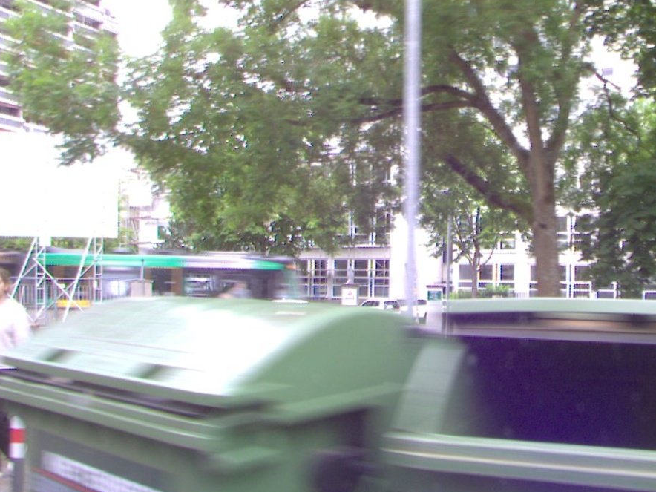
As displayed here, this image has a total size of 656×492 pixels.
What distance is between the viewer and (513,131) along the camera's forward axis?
12753mm

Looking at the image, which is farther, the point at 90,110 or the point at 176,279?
the point at 176,279

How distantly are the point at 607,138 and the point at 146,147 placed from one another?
519 inches

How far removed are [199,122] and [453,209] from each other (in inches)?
498

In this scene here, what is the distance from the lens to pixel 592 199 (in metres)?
18.0

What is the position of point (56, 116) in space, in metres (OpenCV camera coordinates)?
(-3.14, -1.46, 9.42)

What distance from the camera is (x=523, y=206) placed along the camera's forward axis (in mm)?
13088

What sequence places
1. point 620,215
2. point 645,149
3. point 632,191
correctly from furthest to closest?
point 645,149
point 620,215
point 632,191

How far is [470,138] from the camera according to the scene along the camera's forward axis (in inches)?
573

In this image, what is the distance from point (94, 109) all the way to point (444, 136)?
841cm

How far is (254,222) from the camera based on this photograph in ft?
58.7

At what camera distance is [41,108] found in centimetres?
992

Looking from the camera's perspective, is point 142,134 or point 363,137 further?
point 363,137

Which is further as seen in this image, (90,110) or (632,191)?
(632,191)

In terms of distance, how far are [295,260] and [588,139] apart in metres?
34.2

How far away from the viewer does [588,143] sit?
18703 mm

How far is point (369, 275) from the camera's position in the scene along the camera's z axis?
54528 mm

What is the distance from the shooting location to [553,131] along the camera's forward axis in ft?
38.0

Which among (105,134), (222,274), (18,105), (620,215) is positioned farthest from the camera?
(222,274)

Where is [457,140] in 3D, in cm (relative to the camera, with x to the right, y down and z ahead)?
(259, -200, 1431)

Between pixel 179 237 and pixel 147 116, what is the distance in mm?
45332

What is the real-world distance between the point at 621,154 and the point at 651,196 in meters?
4.66

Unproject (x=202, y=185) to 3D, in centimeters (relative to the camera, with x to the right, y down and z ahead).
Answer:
(-227, -106, 1436)
